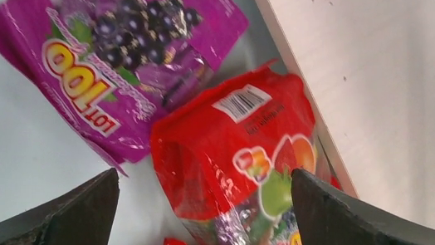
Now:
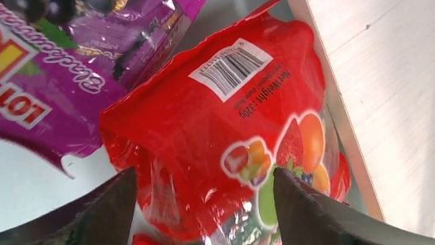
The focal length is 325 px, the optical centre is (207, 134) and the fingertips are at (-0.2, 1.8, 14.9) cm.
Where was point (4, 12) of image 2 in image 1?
[98, 62]
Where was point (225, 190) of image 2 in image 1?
[236, 181]
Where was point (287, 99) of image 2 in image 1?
[282, 124]
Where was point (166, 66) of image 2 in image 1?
[196, 98]
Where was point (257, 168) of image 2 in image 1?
[260, 168]
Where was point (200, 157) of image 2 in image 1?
[219, 156]
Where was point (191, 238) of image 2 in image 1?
[211, 217]
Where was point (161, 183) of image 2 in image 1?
[191, 176]
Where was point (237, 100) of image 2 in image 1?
[245, 122]
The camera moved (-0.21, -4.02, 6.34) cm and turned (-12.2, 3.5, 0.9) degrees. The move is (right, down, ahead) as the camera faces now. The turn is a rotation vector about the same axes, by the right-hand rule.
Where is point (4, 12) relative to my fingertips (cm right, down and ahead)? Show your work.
Match in image 1: (98, 62)
Lens distortion: small
Corrected for the turn = (98, 62) rotated by (12.2, -3.5, -0.9) degrees = (64, -16)
Parallax in x = 64 - 4 = 60 px
Pixels from centre = 64 - 207 = -143 px
Depth = (focal length * move right - pixels from centre * move ahead) / parallax = (325 * (-0.21) - (-143) * 6.34) / 60 = (-68.25 - (-906.62)) / 60 = 838.37 / 60 = 14.0 cm
Right of the camera = (x - centre x) * depth / focal length = (4 - 207) * 14.0 / 325 = -8.7 cm
Down from the camera = (y - centre y) * depth / focal length = (12 - 134) * 14.0 / 325 = -5.3 cm
From the fingertips = (right, down, depth) - fingertips = (-8.7, -5.3, 14.0) - (-0.2, 1.8, 14.9) = (-8.5, -7.1, -0.9) cm
Is that point where the fingertips would close? no
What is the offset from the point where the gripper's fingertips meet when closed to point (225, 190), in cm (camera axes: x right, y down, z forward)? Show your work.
Match in image 1: (236, 181)
Lens distortion: small
Corrected for the turn = (236, 181) rotated by (12.2, -3.5, -0.9) degrees = (216, 111)
Parallax in y = 111 - 190 = -79 px
Pixels from centre = 111 - 134 = -23 px
Depth = (focal length * move down - pixels from centre * move ahead) / parallax = (325 * (-4.02) - (-23) * 6.34) / (-79) = (-1306.5 - (-145.82)) / (-79) = -1160.68 / (-79) = 14.7 cm
Right of the camera = (x - centre x) * depth / focal length = (225 - 207) * 14.7 / 325 = 0.8 cm
Down from the camera = (y - centre y) * depth / focal length = (190 - 134) * 14.7 / 325 = 2.5 cm
From the fingertips = (right, down, depth) - fingertips = (0.8, 2.5, 14.7) - (-0.2, 1.8, 14.9) = (1.0, 0.7, -0.2) cm
Is that point where the fingertips would close? yes
